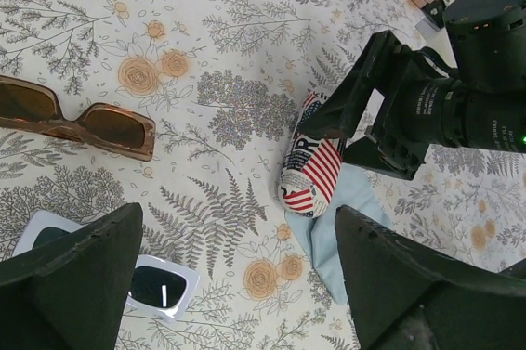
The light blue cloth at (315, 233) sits 275 mm from the gripper's fingertips.
